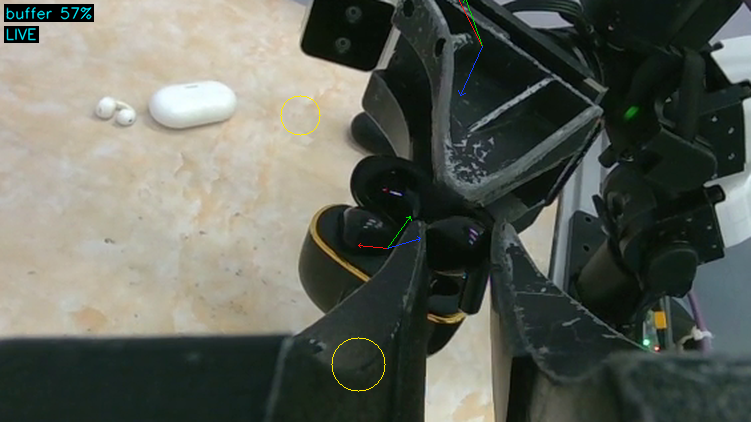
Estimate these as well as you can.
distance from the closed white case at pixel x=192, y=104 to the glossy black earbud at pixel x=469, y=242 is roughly 38.3cm
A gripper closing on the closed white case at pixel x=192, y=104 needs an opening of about 3.6cm.
